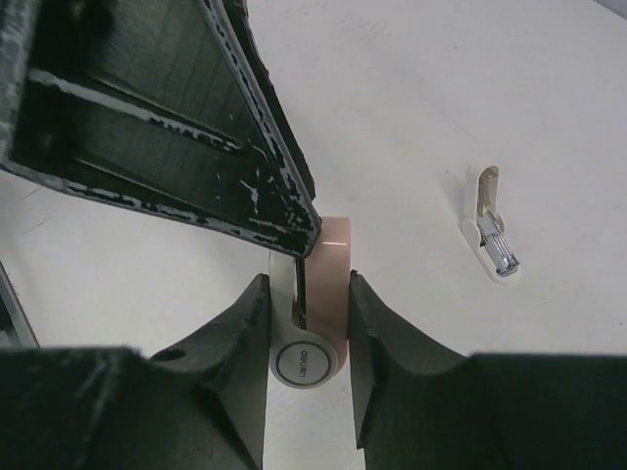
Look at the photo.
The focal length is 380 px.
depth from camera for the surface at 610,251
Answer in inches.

13.2 in

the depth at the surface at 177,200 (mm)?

104 mm

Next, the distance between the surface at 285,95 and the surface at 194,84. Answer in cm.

34.8 cm

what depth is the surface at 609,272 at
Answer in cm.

32.8 cm

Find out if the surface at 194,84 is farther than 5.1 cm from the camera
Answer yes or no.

yes

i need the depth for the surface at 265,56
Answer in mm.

447 mm

